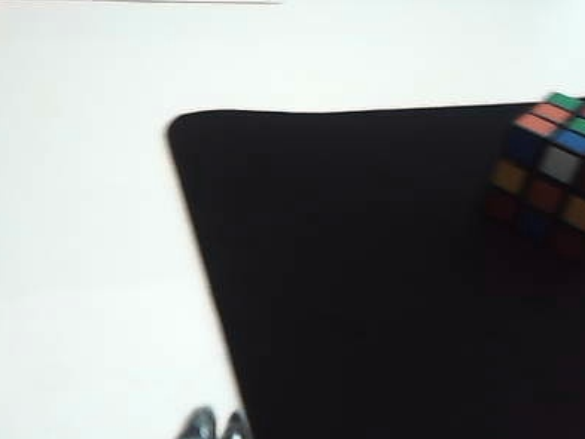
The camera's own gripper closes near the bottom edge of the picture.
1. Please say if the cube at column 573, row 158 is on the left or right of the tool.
Right.
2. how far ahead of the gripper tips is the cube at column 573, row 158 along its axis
21.7 centimetres.
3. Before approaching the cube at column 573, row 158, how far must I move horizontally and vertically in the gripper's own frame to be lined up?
Right by 14.3 centimetres, down by 7.2 centimetres.
